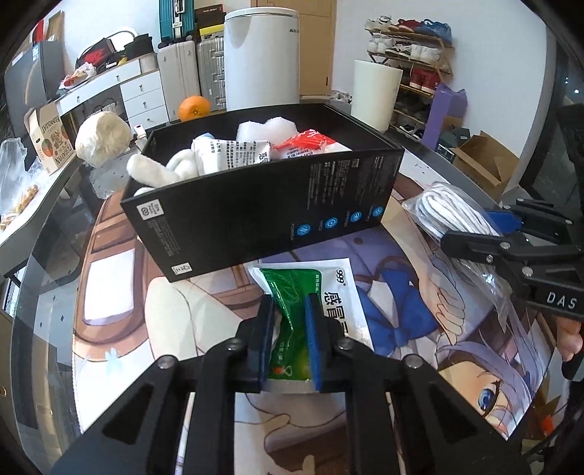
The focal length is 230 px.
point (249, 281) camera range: 0.147 m.
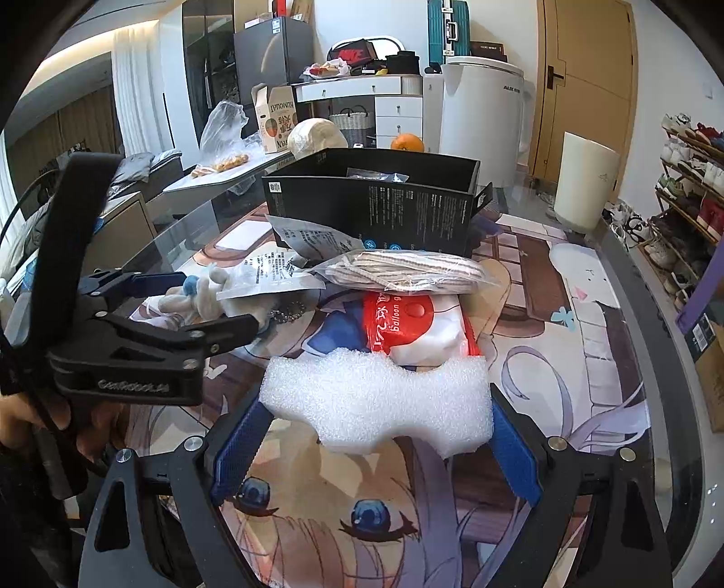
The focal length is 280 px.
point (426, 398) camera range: 0.098 m.
